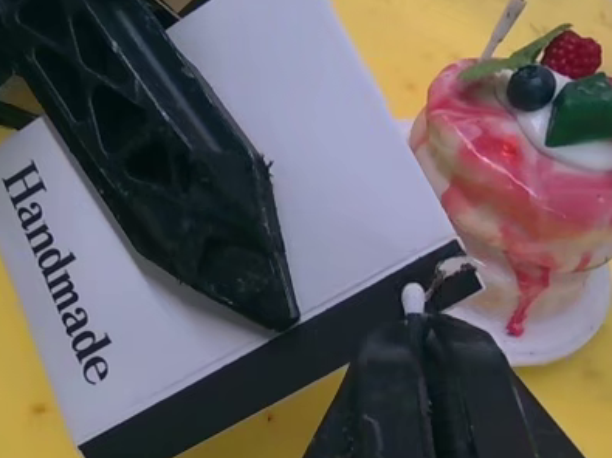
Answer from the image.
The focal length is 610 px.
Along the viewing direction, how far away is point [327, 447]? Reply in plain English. It's about 6.9 cm away.
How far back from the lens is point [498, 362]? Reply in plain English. I'd estimate 7.4 cm.
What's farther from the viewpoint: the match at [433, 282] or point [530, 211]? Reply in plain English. I think point [530, 211].
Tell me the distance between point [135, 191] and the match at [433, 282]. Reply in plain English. ~5.6 cm
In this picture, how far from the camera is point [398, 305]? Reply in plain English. Maybe 10.8 cm.
